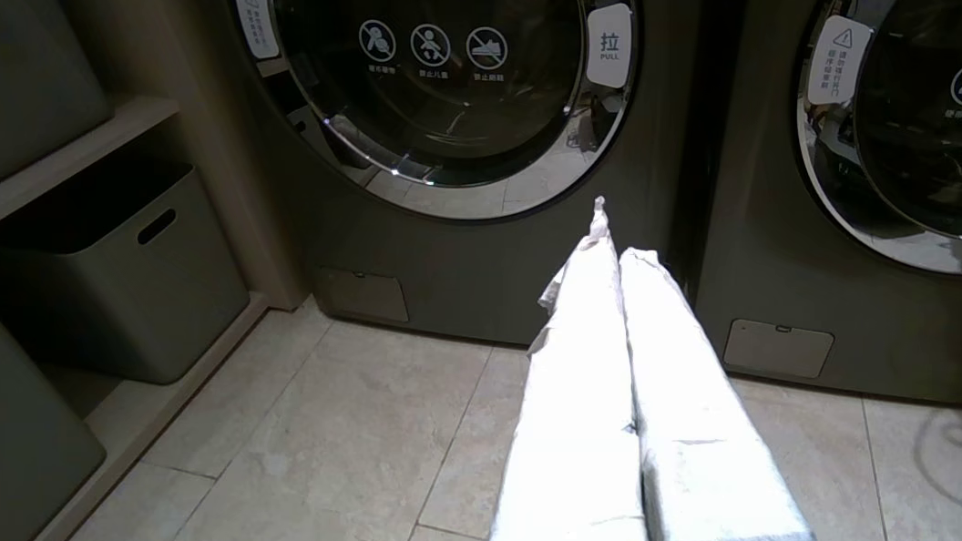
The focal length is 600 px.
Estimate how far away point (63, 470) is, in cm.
84.4
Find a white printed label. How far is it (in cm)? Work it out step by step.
Location: (843, 39)
Opposite edges: (813, 56), (858, 69)
Apparent size = √((858 − 813)² + (69 − 56)²) = 47 px
Real size ≈ 5.6 cm
Distance = focal length × real size / apparent size = 600 × 5.6 / 47 = 71.5 cm
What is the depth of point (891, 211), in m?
0.784
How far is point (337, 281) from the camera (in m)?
1.109
